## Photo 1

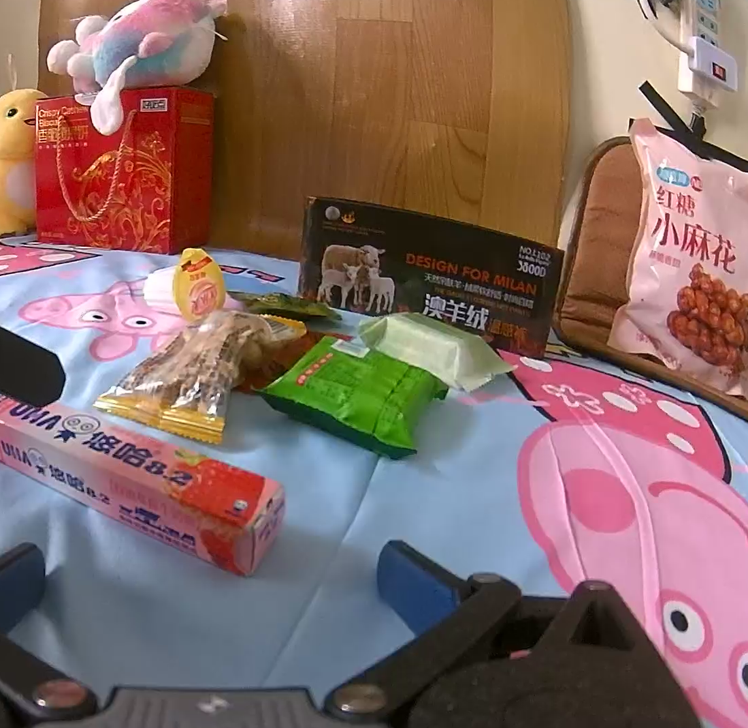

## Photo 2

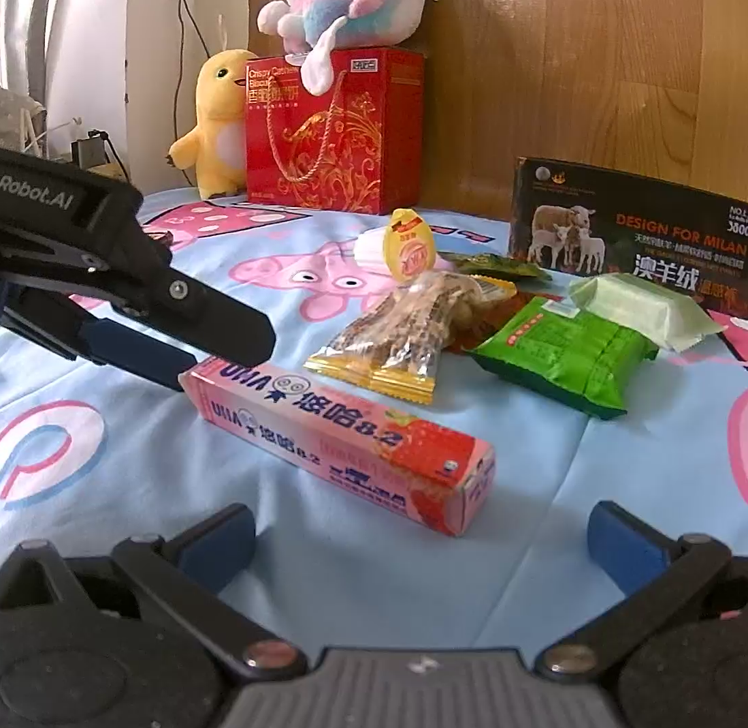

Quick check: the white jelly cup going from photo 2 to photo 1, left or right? left
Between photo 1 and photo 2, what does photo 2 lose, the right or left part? right
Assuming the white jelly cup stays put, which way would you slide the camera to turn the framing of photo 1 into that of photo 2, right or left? left
